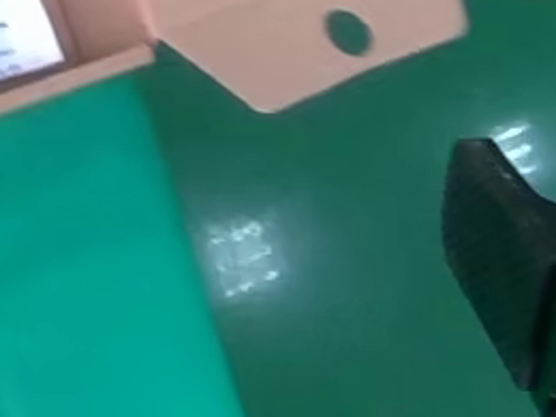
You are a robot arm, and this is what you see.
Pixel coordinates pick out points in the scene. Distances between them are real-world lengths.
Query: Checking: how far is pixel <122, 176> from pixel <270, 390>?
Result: From pixel <122, 176> to pixel <270, 390> it is 12.5 cm.
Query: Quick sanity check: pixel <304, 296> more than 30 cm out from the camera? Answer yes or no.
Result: Yes.
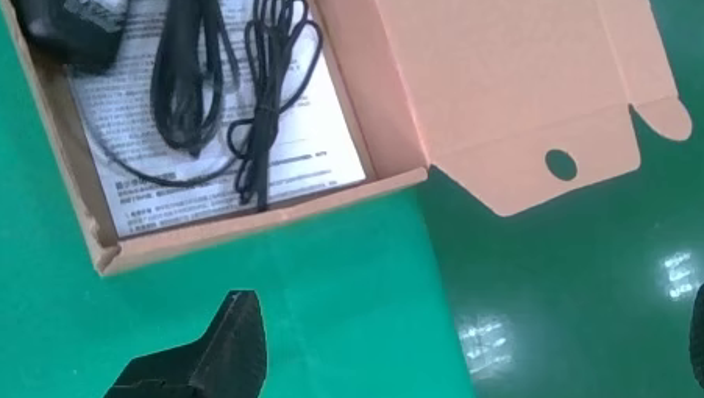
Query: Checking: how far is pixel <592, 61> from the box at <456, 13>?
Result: From pixel <592, 61> to the box at <456, 13> it is 10.5 cm.
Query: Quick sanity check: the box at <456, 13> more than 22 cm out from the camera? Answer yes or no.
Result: Yes.
